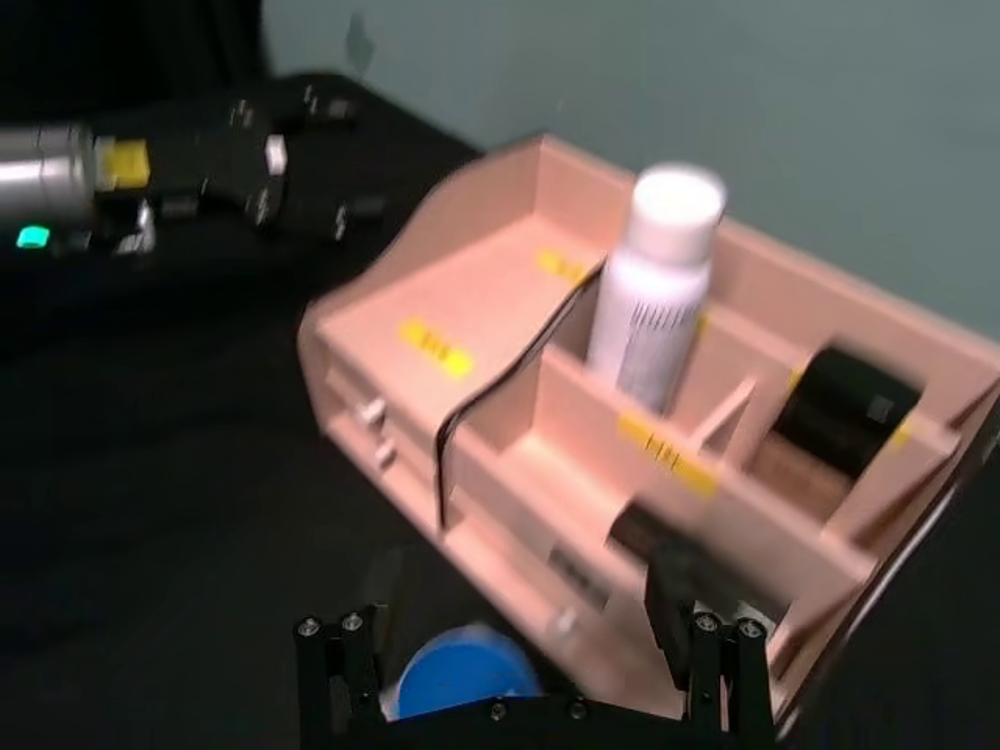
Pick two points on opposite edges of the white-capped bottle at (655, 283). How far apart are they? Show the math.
Physical size ≈ 4.1 cm
Endpoints: (605, 269), (704, 297)
Apparent size = √((704 − 605)² + (297 − 269)²) = 103 px
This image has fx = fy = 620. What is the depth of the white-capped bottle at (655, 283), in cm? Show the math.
Distance = focal length × physical size / apparent size = 620 × 4.1 / 103 = 24.7 cm
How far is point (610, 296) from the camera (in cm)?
25.6
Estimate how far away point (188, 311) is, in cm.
46.2
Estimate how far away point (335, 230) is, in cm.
34.5
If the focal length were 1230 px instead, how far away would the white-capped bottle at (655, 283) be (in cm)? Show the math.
Distance = focal length × physical size / apparent size = 1230 × 4.1 / 103 = 49.0 cm
